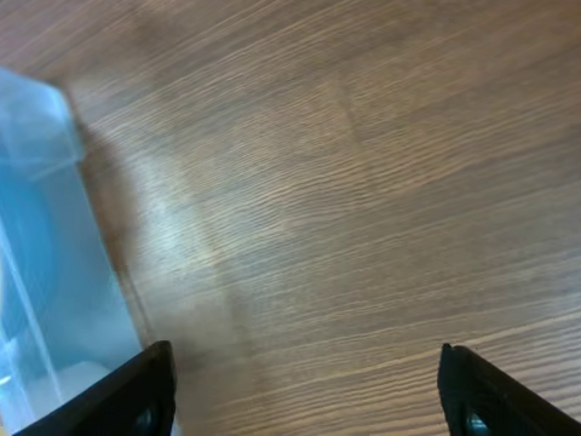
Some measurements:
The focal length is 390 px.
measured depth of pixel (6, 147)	291 millimetres
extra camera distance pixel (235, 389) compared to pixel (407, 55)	72 millimetres
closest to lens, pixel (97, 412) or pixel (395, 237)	Pixel (97, 412)
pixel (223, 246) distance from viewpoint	330 millimetres
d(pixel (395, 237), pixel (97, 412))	250 millimetres
